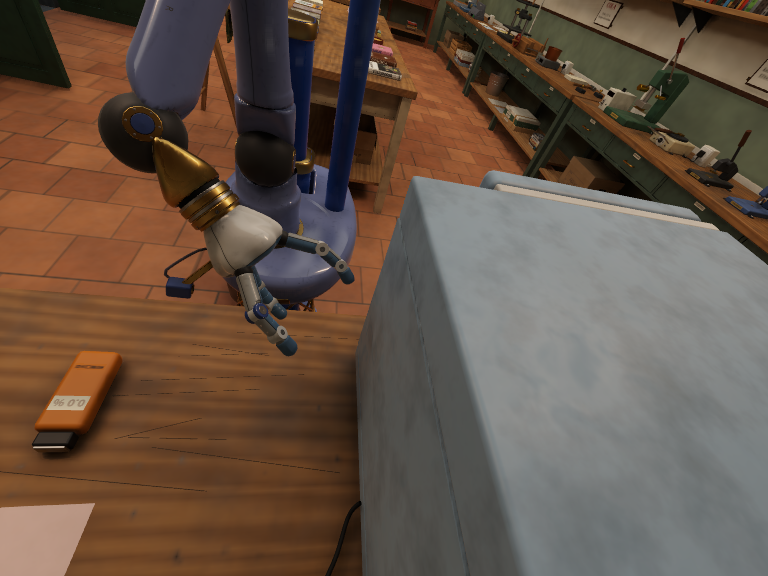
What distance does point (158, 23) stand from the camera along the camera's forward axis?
31.2 centimetres

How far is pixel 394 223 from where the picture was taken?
2481 millimetres

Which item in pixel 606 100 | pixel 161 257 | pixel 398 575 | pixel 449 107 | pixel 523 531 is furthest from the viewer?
pixel 449 107

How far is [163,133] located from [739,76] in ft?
11.873

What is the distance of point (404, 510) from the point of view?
0.291 metres

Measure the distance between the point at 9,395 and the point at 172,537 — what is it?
31.4 cm

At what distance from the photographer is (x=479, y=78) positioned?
5495 mm

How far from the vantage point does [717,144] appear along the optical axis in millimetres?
2414

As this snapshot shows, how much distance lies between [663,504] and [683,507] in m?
0.012

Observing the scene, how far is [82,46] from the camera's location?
3.274 metres

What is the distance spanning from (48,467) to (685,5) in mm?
4336

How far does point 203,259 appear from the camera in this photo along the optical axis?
1.822 meters

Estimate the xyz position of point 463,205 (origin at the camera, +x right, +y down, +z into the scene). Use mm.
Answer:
(83, -86, 347)

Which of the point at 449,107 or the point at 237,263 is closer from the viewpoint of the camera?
the point at 237,263

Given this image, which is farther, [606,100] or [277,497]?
[606,100]

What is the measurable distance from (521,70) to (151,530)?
4823 millimetres

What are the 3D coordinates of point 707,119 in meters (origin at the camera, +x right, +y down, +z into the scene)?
(2.426, -1.264, 2.492)

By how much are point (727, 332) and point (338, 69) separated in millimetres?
2076

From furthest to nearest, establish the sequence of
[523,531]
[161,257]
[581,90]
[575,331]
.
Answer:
[581,90] > [161,257] > [575,331] > [523,531]

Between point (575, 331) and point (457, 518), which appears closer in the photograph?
point (457, 518)

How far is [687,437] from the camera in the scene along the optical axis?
0.212m

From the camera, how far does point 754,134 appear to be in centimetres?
221.4

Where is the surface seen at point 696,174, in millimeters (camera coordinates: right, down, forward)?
(1922, -698, 2043)
